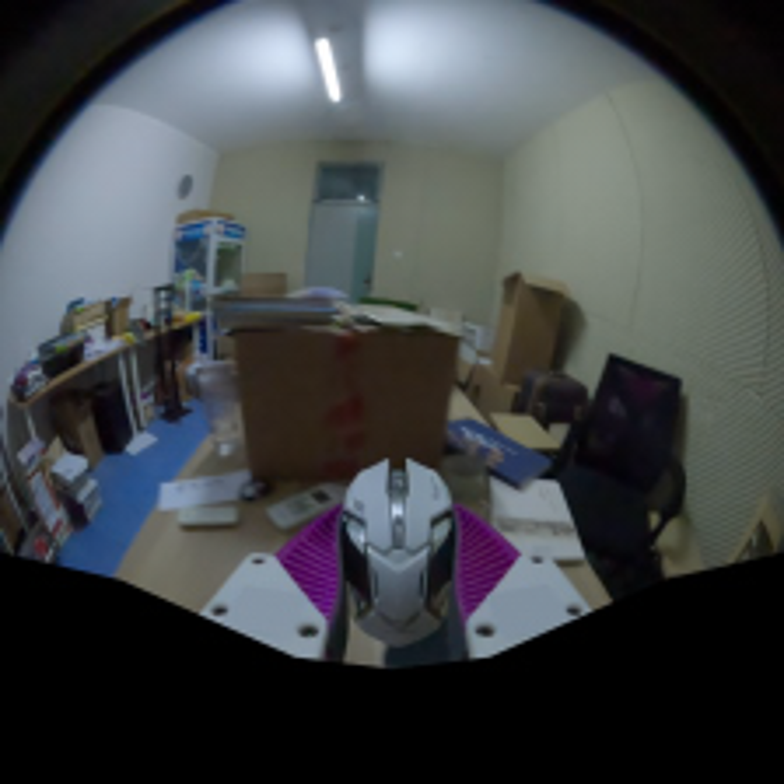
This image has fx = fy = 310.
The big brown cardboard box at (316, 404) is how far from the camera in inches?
21.2 inches.
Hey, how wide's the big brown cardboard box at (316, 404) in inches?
15.3 inches.
